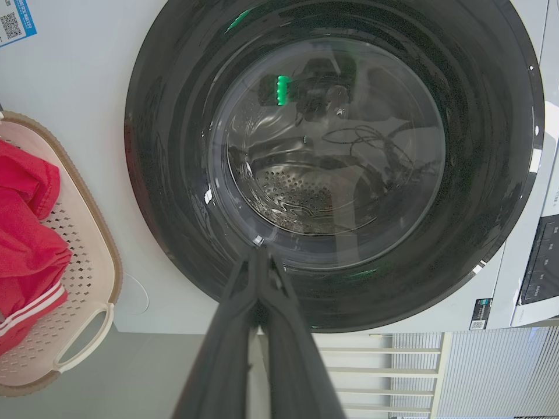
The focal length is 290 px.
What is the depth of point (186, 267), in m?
0.39
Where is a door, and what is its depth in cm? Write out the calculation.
Location: (476, 245)
Edges: (127, 166), (538, 166)
Apparent span = 538 - 127 = 411 px
Real span: about 44.2 cm
Depth = focal length * real span / apparent span = 290 * 44.2 / 411 = 31.2 cm
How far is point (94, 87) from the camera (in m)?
0.33
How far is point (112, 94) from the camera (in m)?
0.33
